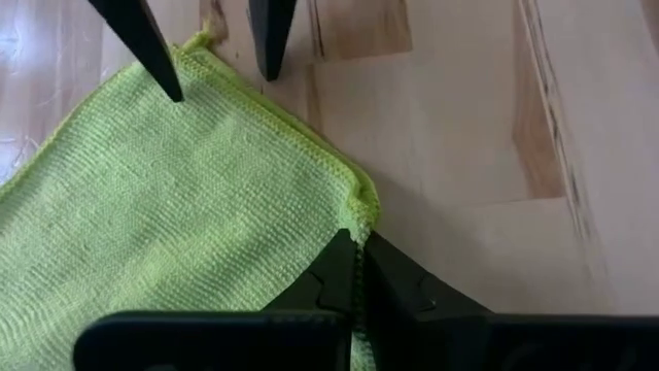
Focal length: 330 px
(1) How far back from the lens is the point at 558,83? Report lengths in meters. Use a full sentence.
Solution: The camera sees the point at 558,83 at a depth of 0.120 m.
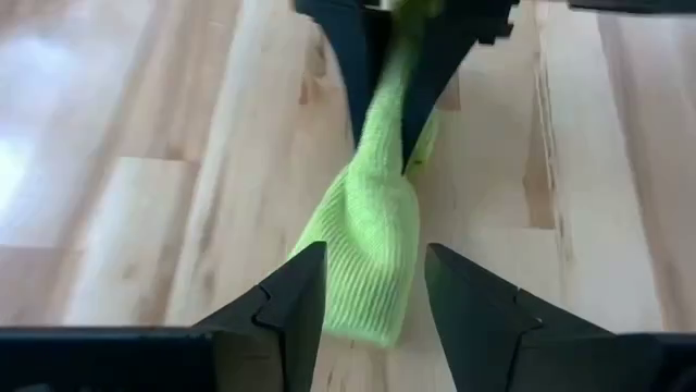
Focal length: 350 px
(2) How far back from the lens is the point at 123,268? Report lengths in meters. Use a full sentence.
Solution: The camera sees the point at 123,268 at a depth of 0.155 m.
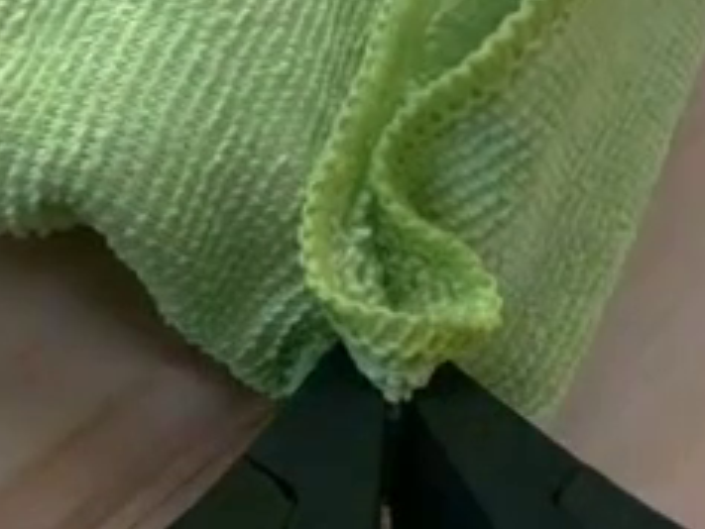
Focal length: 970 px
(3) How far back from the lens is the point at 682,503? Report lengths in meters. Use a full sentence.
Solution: The camera sees the point at 682,503 at a depth of 0.127 m.
